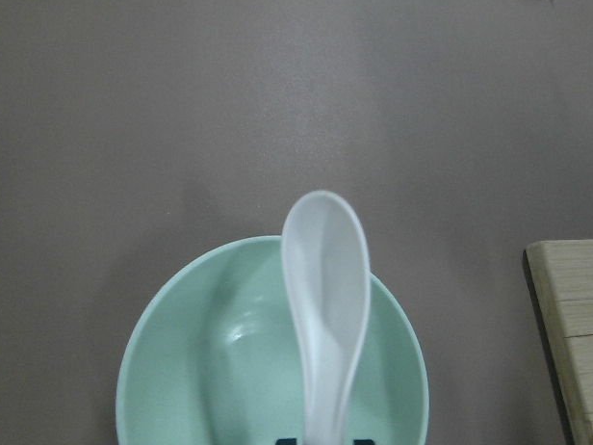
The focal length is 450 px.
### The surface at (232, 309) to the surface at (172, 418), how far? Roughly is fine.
6 cm

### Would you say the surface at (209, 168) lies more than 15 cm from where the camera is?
yes

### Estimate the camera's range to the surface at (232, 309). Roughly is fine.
23 cm

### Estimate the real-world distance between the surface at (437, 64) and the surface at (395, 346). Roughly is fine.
23 cm

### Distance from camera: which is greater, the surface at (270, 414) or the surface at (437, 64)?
the surface at (437, 64)

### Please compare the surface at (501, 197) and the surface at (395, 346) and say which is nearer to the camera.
the surface at (395, 346)

